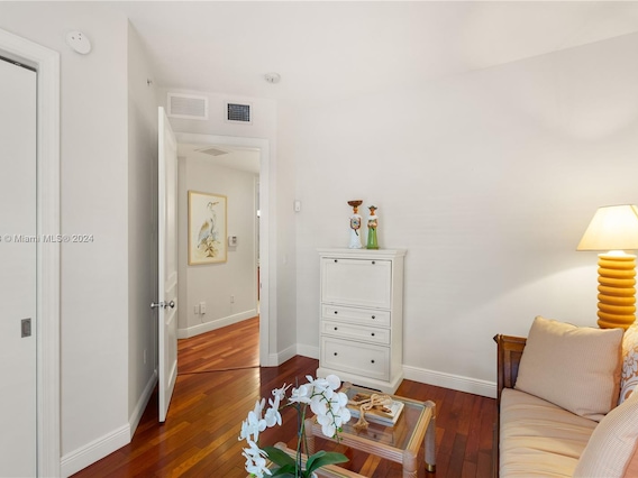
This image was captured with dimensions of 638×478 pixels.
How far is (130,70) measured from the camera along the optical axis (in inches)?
82.0

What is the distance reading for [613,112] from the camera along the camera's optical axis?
235 cm

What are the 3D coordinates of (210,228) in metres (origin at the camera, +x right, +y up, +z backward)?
(-1.52, 0.15, -4.60)

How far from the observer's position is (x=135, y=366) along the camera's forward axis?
7.34 feet

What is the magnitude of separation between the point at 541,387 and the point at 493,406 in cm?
97

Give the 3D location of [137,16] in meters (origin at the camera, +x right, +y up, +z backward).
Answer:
(-1.12, 1.37, -2.02)

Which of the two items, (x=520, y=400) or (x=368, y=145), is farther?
(x=368, y=145)

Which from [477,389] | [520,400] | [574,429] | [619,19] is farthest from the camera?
[477,389]

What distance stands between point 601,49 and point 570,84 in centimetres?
26

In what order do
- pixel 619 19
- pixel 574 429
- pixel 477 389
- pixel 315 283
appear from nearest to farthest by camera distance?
1. pixel 574 429
2. pixel 619 19
3. pixel 477 389
4. pixel 315 283

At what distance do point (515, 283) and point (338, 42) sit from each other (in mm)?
2231

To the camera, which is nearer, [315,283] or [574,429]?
[574,429]

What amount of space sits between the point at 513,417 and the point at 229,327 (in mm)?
3865

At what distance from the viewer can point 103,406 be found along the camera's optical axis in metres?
1.90

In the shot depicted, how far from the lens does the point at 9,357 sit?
152 centimetres

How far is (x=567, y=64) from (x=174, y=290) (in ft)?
11.3

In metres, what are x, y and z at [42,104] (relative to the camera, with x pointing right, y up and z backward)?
(-1.38, 0.67, -1.61)

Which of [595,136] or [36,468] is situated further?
[595,136]

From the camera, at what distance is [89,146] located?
181cm

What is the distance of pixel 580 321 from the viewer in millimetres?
2438

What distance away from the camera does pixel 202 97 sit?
10.1 ft

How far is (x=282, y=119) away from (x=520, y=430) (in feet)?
10.00

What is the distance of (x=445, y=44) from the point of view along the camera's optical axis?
94.0 inches
